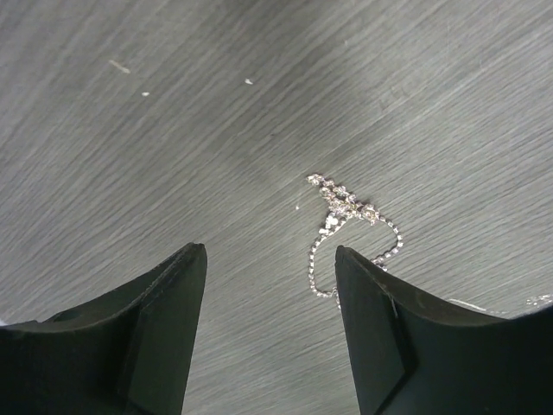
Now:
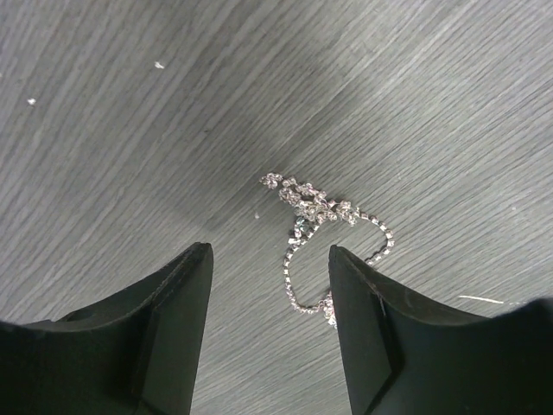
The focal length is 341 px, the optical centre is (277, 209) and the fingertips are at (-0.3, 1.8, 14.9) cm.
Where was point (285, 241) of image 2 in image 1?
[316, 231]
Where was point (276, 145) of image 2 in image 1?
[324, 153]
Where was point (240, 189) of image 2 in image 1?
[289, 183]
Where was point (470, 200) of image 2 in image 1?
[467, 217]
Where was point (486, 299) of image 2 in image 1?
[472, 305]
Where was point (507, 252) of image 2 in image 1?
[492, 265]
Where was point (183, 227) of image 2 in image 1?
[236, 208]
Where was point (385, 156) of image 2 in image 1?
[405, 173]
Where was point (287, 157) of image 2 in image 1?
[330, 163]
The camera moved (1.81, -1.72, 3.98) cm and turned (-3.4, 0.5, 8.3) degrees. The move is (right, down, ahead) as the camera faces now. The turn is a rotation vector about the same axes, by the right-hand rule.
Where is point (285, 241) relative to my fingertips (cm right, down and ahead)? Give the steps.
Match in image 1: (316, 231)
Lens distortion: small
Without the rotation = (316, 231) rotated by (3.4, -0.5, -8.3) degrees = (314, 205)
Parallax in y = 205 - 241 = -36 px
Pixels from centre = 205 - 209 = -4 px
Depth = (focal length * move down - pixels from centre * move ahead) / parallax = (341 * (-1.72) - (-4) * 3.98) / (-36) = (-586.52 - (-15.92)) / (-36) = -570.6 / (-36) = 15.9 cm
Right of the camera = (x - centre x) * depth / focal length = (285 - 277) * 15.9 / 341 = 0.4 cm
Down from the camera = (y - centre y) * depth / focal length = (241 - 209) * 15.9 / 341 = 1.5 cm
From the fingertips = (right, down, depth) - fingertips = (0.4, 1.5, 15.9) - (-0.3, 1.8, 14.9) = (0.7, -0.3, 1.0) cm
Would closing now pinch that exact spot? maybe
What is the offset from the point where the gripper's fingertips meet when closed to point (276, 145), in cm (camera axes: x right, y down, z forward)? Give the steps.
Match in image 1: (324, 153)
Lens distortion: small
Without the rotation = (324, 153) rotated by (3.4, -0.5, -8.3) degrees = (311, 126)
Parallax in x = 311 - 276 = 35 px
Pixels from centre = 311 - 277 = 34 px
Depth = (focal length * move right - pixels from centre * move ahead) / parallax = (341 * 1.81 - 34 * 3.98) / 35 = (617.21 - 135.32) / 35 = 481.89 / 35 = 13.8 cm
Right of the camera = (x - centre x) * depth / focal length = (276 - 277) * 13.8 / 341 = 0.0 cm
Down from the camera = (y - centre y) * depth / focal length = (145 - 209) * 13.8 / 341 = -2.6 cm
From the fingertips = (right, down, depth) - fingertips = (0.0, -2.6, 13.8) - (-0.3, 1.8, 14.9) = (0.3, -4.4, -1.1) cm
Would closing now pinch that exact spot? no
